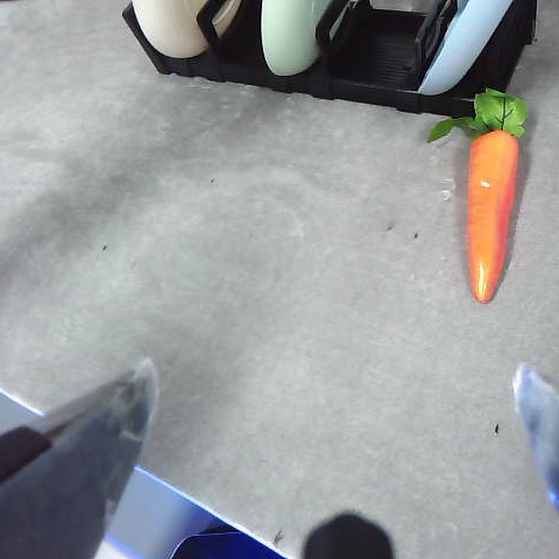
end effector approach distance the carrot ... 33.6cm.
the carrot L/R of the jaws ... Right.
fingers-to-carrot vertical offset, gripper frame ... Up 3.4cm.
